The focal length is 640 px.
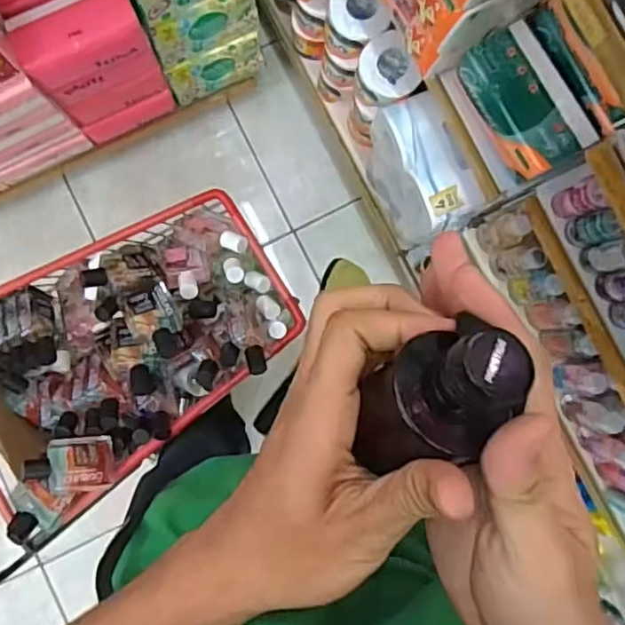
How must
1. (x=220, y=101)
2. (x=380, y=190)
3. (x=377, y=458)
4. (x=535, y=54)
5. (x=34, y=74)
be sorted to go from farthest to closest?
(x=220, y=101) > (x=380, y=190) > (x=34, y=74) > (x=535, y=54) > (x=377, y=458)

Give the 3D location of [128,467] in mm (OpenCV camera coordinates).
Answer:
(-225, 188, 777)

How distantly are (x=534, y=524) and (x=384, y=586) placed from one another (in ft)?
0.455

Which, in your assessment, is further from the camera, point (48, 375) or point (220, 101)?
point (220, 101)

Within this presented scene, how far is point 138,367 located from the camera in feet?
2.418

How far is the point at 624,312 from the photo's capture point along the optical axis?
2.613ft

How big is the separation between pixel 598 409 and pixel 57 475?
2.386 ft

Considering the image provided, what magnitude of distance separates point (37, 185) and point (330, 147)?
2.056 ft

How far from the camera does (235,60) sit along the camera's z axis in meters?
1.164

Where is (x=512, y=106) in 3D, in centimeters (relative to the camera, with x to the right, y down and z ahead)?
(24.2, -25.3, 79.9)

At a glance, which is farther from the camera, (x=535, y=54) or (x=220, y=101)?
(x=220, y=101)

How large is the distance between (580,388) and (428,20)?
54.2 centimetres

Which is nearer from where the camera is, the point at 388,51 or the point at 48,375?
the point at 48,375

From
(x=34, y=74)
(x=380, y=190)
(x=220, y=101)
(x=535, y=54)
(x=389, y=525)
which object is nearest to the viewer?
(x=389, y=525)

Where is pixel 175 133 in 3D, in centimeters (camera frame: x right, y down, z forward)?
(-29.5, -38.4, 133.8)

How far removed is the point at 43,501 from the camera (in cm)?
74.4

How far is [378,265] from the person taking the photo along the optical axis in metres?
1.360

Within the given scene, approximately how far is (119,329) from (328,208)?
716 mm

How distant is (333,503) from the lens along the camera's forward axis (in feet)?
0.915

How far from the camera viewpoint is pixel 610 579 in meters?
1.235

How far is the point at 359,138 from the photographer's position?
1.201m

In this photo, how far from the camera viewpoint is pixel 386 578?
373mm

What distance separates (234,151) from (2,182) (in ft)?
1.560
